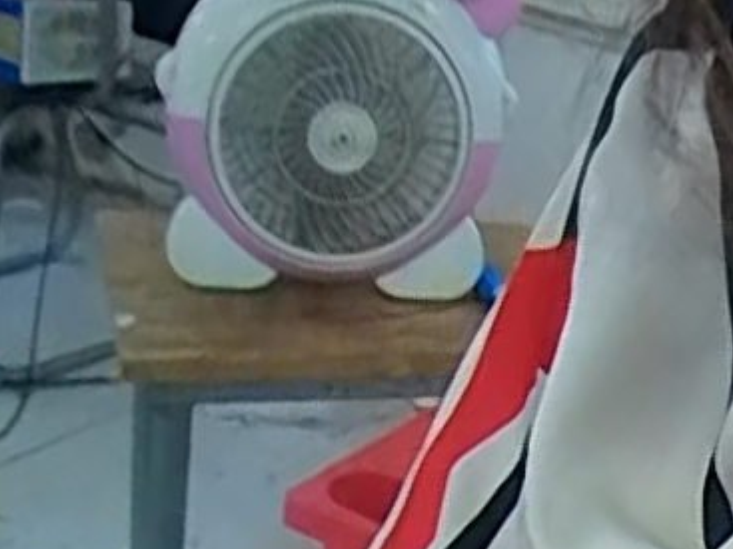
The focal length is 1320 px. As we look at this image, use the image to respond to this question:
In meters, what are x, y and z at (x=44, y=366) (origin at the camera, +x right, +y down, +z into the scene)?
(-0.504, 0.145, 2.091)

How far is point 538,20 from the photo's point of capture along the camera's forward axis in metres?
1.06

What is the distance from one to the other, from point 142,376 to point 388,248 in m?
0.22

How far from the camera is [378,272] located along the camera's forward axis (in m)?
1.03

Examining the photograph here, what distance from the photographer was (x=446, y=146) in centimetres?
107.5

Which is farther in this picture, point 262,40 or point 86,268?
point 86,268

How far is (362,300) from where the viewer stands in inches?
39.79

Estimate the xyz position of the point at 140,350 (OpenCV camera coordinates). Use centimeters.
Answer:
(-15.8, 5.3, 93.0)

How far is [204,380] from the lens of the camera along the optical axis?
932 millimetres

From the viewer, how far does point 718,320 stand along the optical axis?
249mm

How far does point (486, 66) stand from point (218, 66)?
0.659 ft

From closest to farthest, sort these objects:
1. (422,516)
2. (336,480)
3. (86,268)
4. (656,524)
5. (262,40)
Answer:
(656,524) < (422,516) < (262,40) < (336,480) < (86,268)

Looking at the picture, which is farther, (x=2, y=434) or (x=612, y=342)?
(x=2, y=434)

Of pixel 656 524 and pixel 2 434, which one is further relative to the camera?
pixel 2 434

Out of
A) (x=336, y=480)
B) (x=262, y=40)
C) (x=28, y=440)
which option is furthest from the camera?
(x=28, y=440)

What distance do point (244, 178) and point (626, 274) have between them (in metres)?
0.74

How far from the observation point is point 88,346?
7.366 feet

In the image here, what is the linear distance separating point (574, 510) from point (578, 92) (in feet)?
2.89

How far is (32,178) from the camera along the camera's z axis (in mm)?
2238

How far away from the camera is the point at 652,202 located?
9.93 inches

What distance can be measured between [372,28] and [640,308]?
787 millimetres

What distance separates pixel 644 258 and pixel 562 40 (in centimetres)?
85.7

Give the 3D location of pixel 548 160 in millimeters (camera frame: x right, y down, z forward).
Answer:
(150, -94, 1092)
